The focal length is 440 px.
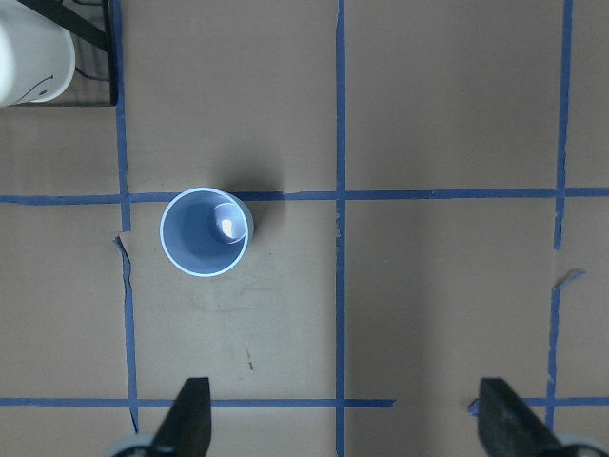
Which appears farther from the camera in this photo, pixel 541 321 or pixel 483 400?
pixel 541 321

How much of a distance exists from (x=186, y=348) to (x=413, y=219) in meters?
0.298

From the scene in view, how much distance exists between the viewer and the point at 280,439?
517mm

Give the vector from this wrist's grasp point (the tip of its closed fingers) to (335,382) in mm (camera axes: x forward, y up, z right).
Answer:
(349, -118, 20)

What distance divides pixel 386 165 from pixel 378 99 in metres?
0.072

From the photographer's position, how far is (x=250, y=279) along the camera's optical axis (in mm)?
501

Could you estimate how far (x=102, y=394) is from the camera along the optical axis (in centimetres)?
51.6

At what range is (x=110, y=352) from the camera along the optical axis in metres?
0.512

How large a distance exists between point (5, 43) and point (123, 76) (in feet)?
0.524

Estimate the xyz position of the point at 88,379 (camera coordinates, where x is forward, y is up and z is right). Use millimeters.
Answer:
(515, -174, -256)

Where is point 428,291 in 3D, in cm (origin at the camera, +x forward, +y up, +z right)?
(49.8, -6.9, 13.7)

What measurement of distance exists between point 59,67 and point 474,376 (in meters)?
0.530

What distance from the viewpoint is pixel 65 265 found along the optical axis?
0.503 meters

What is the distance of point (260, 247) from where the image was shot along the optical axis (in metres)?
0.498

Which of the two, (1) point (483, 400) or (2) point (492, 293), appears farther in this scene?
(2) point (492, 293)

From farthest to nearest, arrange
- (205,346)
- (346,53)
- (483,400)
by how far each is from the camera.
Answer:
(205,346) → (346,53) → (483,400)

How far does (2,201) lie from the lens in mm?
498

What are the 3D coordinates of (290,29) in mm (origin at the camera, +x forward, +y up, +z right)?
(475, 216, -18)

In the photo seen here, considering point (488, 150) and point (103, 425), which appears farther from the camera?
point (103, 425)

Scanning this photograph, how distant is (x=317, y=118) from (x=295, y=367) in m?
0.283

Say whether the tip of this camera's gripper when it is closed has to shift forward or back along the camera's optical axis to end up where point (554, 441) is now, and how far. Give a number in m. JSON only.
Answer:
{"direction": "back", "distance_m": 0.049}

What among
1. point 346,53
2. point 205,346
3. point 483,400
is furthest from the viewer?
point 205,346

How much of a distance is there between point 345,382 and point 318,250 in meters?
0.156

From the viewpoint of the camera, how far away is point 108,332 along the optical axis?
51.0 centimetres

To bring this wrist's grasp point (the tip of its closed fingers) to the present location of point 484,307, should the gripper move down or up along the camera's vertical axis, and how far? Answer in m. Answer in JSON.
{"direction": "down", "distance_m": 0.030}

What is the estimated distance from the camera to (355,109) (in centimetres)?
48.1

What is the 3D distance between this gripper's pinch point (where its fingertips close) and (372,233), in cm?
34.3
